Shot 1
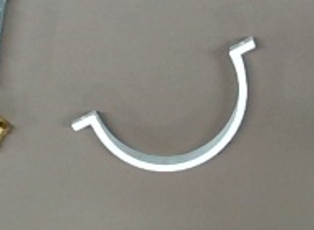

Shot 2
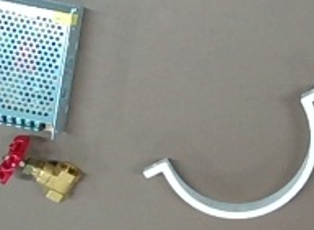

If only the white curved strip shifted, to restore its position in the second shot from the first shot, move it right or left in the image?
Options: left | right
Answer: right
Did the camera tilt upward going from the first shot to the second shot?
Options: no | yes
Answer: yes
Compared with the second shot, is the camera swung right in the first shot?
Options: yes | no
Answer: yes
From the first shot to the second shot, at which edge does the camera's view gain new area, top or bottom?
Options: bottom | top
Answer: top
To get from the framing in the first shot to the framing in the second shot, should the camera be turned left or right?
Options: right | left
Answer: left
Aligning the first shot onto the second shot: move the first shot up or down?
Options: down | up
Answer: down
